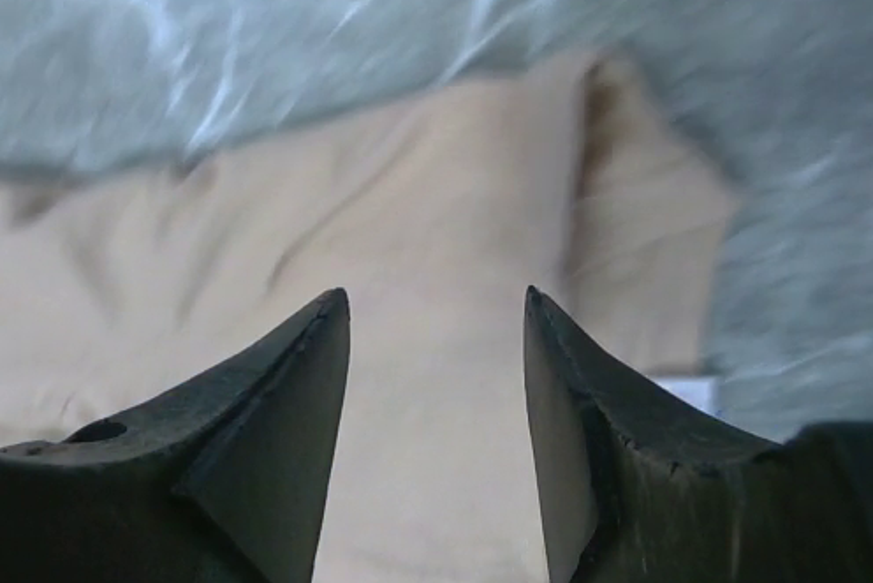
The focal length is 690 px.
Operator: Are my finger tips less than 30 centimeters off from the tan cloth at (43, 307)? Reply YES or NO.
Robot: YES
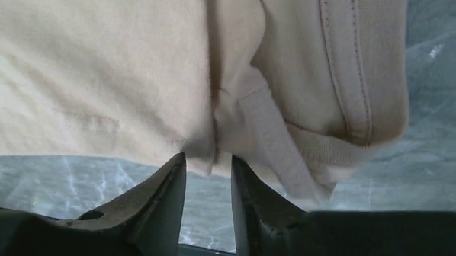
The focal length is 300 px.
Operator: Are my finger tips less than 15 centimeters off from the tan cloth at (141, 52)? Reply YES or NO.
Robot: YES
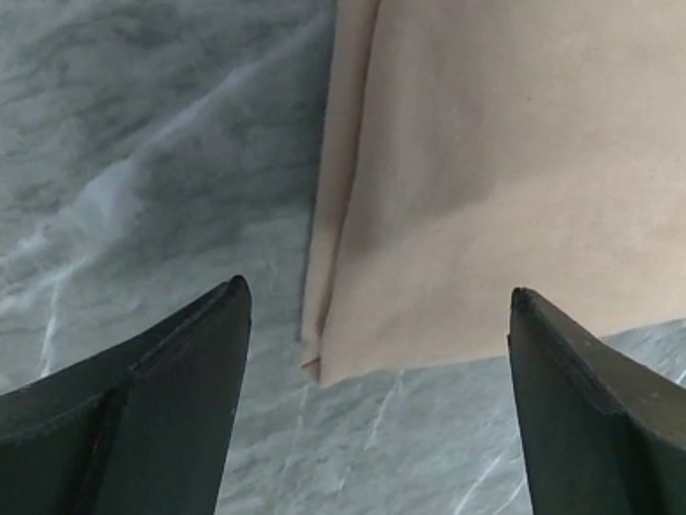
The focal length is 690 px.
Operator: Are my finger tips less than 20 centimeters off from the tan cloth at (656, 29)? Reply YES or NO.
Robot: YES
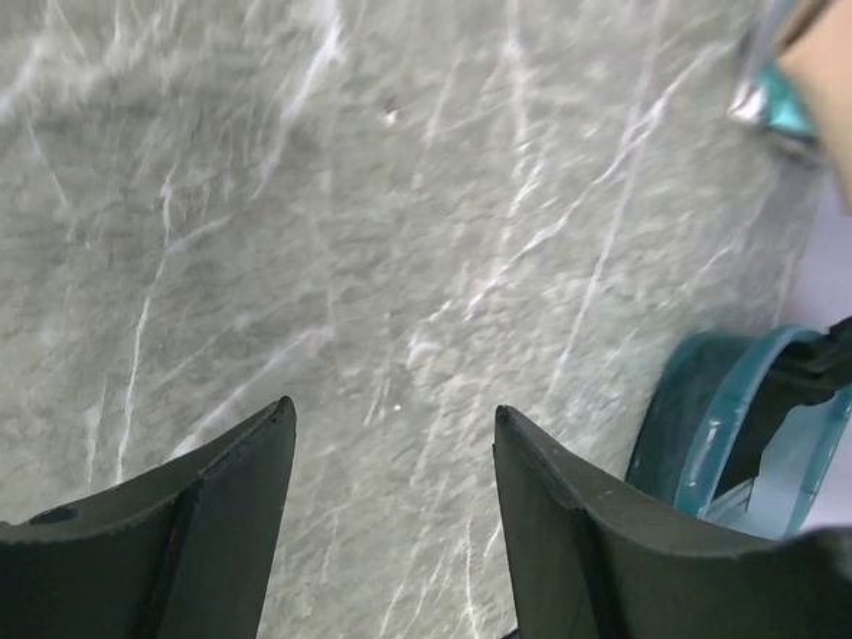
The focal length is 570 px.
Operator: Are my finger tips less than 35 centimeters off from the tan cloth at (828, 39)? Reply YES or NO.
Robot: NO
